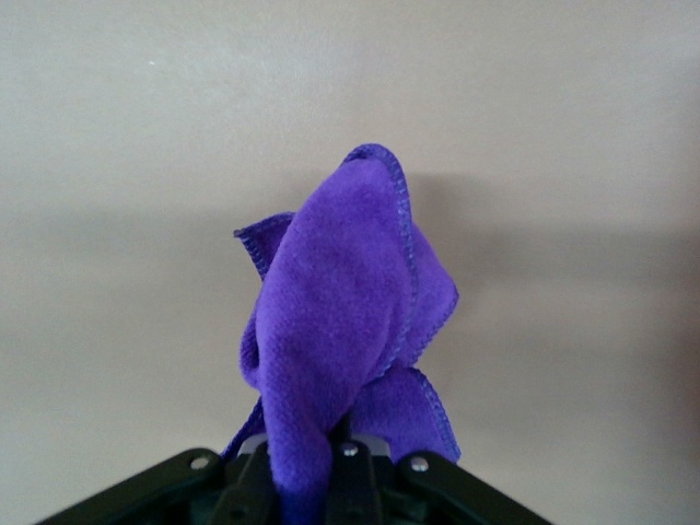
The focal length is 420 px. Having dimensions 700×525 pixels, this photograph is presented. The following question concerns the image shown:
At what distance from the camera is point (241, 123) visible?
0.818ft

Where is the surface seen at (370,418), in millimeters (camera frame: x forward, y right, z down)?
(150, 6, 55)

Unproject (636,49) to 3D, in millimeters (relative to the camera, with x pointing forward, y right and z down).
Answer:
(212, 143, -108)

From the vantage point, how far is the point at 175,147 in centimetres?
25.9

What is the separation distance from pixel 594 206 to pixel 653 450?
16.2cm

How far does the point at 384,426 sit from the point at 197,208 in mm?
184

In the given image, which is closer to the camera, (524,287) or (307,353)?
(307,353)

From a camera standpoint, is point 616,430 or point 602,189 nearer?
point 602,189

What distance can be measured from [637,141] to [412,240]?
0.494 ft

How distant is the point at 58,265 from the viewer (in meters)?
0.29

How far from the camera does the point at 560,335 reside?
254mm

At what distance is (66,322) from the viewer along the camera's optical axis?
0.30 m

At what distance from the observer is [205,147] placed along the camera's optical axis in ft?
0.84

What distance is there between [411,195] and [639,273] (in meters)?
0.14

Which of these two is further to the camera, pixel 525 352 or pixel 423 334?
pixel 525 352

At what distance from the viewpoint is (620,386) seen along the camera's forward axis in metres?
0.26

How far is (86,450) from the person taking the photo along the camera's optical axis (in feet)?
1.08

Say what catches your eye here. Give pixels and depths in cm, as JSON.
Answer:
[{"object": "cloth", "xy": [339, 328], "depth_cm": 13.7}]
